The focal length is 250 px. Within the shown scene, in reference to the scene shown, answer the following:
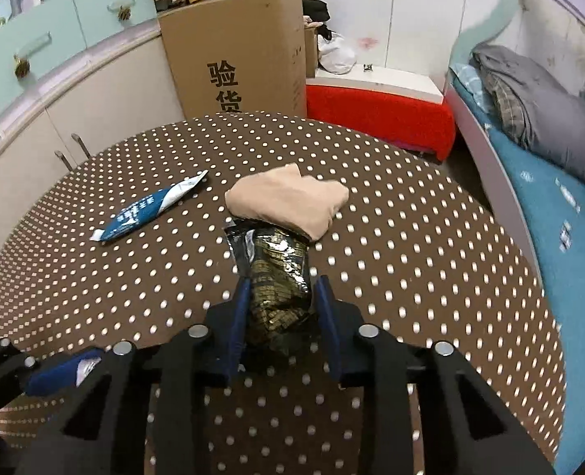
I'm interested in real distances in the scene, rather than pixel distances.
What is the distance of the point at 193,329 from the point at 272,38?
80.9 centimetres

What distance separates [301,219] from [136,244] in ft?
0.377

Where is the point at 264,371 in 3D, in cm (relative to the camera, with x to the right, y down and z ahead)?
(-1.3, 6.4, 10.9)

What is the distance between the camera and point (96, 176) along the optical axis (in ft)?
0.658

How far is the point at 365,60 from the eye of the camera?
44.65 inches

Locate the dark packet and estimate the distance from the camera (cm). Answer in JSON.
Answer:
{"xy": [277, 278], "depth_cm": 11.5}

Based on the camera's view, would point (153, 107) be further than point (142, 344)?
Yes

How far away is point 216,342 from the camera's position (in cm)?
7.7

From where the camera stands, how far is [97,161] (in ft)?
0.708

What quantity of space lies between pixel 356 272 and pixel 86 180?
0.274 metres

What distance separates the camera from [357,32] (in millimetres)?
1005

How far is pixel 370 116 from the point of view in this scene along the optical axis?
1088 millimetres

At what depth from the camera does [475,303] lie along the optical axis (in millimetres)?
117

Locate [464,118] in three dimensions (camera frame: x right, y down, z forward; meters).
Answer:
(0.837, -0.550, 0.916)

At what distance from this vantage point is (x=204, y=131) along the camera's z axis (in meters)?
0.220

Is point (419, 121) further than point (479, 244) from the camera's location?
Yes

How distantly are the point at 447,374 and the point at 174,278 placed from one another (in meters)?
0.142

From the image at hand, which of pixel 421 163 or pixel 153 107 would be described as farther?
pixel 153 107
